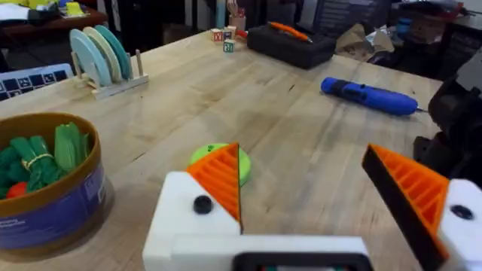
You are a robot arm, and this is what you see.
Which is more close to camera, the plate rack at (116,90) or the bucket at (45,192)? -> bucket
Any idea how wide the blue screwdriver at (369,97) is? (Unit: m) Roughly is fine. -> 0.05
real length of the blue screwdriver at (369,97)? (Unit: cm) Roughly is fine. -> 24
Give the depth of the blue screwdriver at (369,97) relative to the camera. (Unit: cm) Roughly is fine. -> 61
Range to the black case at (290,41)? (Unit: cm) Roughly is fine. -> 79
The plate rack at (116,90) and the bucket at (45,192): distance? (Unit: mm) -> 377
